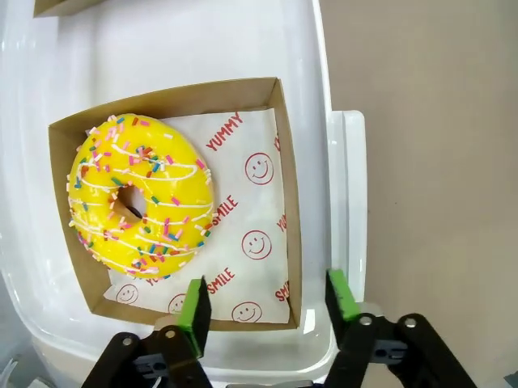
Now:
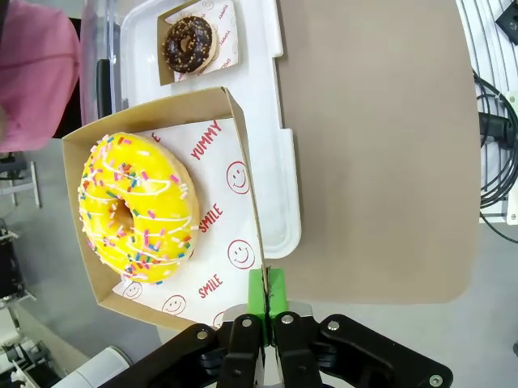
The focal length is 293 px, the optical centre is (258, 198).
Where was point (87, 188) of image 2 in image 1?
moved
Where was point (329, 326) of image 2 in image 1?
on the gripper
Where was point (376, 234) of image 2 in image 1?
[471, 314]
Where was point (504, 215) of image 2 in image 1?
out of view
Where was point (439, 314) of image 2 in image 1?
hidden
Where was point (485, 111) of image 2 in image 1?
out of view
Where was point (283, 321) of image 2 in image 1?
on the gripper
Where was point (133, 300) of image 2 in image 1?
moved
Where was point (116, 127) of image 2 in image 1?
moved
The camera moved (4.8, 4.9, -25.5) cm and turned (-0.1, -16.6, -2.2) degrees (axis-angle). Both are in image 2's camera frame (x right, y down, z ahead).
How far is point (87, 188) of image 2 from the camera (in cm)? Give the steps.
Match in image 1: it moved, so can't triangulate
Estimated depth ≈ 16.5 cm
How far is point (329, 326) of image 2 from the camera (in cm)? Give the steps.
Match in image 1: it moves with the camera, so can't triangulate
Estimated depth ≈ 10.1 cm
